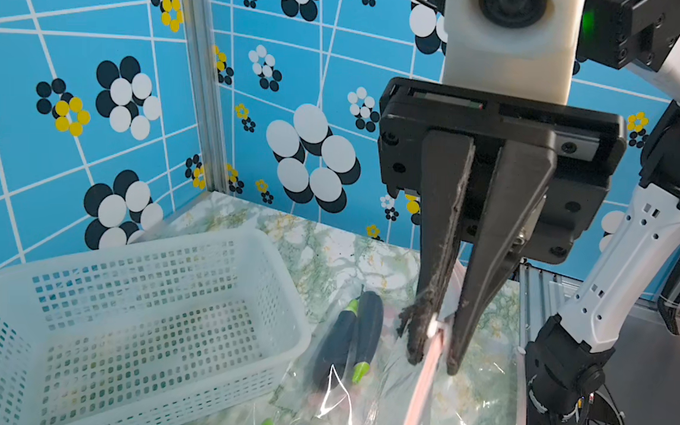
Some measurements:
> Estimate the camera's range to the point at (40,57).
It's 621 millimetres away.
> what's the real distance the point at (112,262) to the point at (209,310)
Estimated: 152 millimetres.
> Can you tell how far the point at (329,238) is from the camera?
Around 864 millimetres.
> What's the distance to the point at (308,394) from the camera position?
Its depth is about 558 millimetres.
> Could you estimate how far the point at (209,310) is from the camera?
Depth: 673 millimetres.
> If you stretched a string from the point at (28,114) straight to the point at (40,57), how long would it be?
About 75 millimetres, straight-line.
